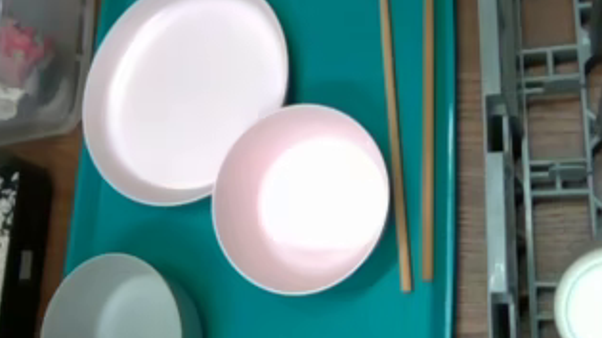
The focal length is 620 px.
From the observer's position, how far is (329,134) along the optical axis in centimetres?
40.9

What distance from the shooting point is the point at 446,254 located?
1.271 feet

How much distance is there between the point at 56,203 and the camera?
20.92 inches

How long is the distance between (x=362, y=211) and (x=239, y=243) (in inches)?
3.27

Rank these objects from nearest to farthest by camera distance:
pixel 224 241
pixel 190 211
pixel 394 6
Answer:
pixel 224 241
pixel 394 6
pixel 190 211

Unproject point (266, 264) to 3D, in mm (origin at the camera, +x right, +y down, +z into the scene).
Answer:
(-22, 63, 411)

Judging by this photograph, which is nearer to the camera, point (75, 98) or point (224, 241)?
point (224, 241)

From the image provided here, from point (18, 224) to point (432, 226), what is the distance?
326 mm

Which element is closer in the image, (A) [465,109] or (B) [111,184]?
(A) [465,109]

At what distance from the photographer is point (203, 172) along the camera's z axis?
470 mm

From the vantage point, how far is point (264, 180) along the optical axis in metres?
0.432

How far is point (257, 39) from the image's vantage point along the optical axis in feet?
1.549

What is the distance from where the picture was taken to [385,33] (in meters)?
0.431

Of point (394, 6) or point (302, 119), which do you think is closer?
point (302, 119)

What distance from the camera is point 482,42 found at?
1.005 feet

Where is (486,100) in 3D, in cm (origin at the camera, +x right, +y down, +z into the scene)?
(9.1, -3.4, 30.1)

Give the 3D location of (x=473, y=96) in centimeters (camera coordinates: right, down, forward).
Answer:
(11.3, -4.8, 40.3)

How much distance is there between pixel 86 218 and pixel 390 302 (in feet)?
0.842

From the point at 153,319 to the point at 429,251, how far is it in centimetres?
21.1

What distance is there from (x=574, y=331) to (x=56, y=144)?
0.445 meters

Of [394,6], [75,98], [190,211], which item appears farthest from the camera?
[75,98]

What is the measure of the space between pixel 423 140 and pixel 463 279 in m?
0.092

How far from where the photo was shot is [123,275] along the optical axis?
1.518ft
